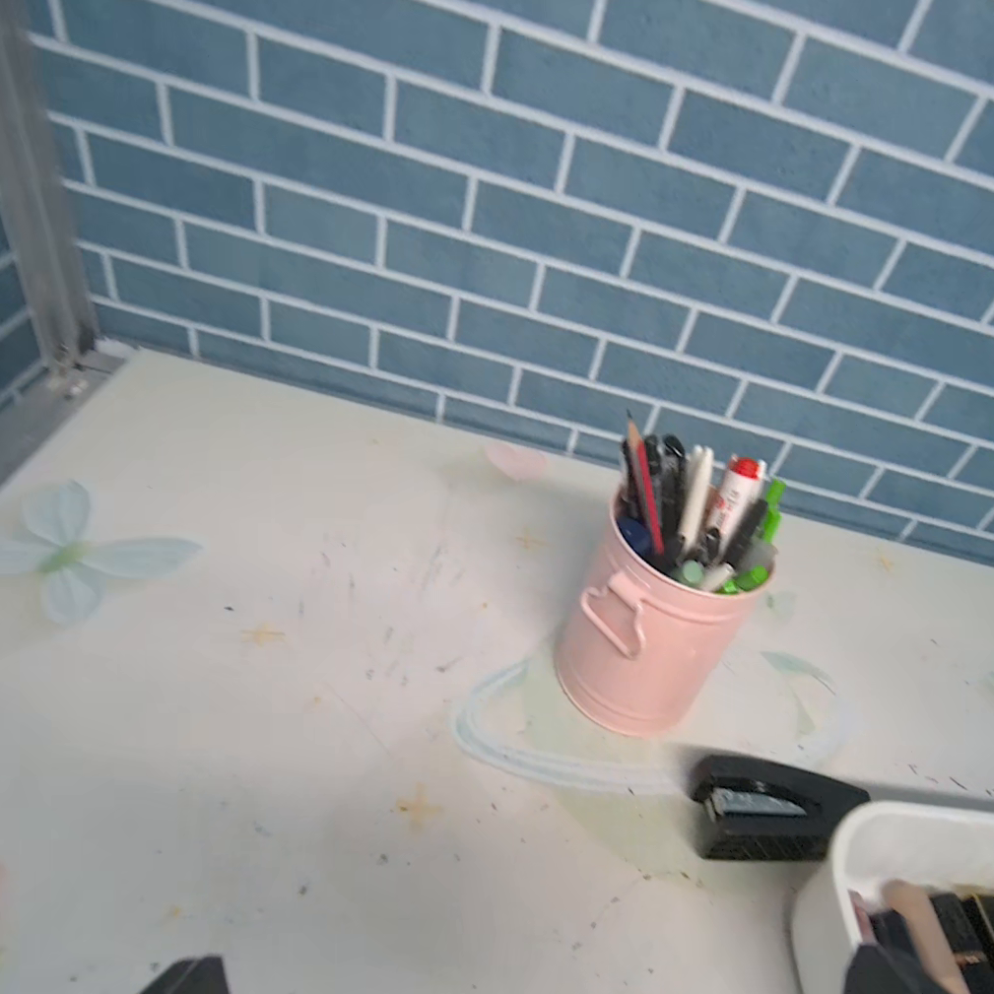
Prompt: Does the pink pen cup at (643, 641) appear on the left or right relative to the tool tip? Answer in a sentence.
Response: With respect to the fingers, the pink pen cup at (643, 641) is located on the right.

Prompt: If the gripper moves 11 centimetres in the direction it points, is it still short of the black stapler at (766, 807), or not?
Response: Yes.

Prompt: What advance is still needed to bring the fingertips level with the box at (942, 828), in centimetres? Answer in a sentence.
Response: The remaining forward travel before the fingers are even with the box at (942, 828) is 17.7 centimetres.

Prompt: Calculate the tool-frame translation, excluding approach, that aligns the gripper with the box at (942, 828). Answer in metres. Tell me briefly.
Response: Shift 0.200 metres right and 0.155 metres down.

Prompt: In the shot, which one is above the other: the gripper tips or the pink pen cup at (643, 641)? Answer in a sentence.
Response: In the shot, the pink pen cup at (643, 641) is above the gripper tips.

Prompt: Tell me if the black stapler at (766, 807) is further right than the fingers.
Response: Yes.

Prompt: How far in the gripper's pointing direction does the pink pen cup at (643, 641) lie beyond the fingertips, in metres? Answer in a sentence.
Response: The remaining forward travel before the fingers are even with the pink pen cup at (643, 641) is 0.228 metres.

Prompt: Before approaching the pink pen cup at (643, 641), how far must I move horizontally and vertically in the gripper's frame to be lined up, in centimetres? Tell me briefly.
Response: Move 5.6 centimetres right and 8.7 centimetres down.

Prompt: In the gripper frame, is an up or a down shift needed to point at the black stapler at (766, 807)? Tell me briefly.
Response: It's down.

